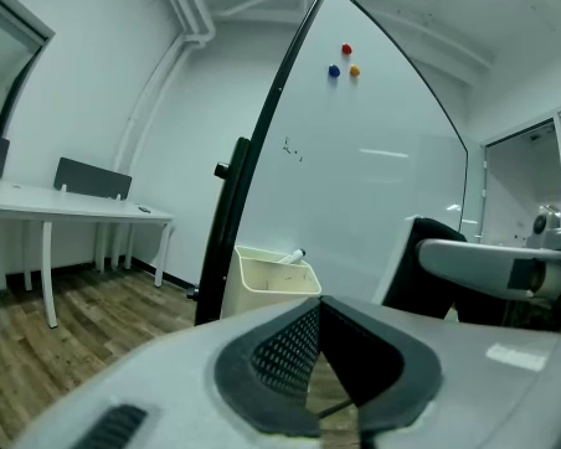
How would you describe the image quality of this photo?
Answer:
The picture is somewhat soft and grainy, with wide-angle distortion.
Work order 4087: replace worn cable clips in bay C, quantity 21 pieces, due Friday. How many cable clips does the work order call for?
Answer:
21 pieces
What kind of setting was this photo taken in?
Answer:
An office-like room
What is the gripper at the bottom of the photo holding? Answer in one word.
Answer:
Nothing
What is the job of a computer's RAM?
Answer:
RAM temporarily holds the data and programs that the computer is currently using.
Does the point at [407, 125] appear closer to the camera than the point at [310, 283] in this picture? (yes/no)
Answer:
no
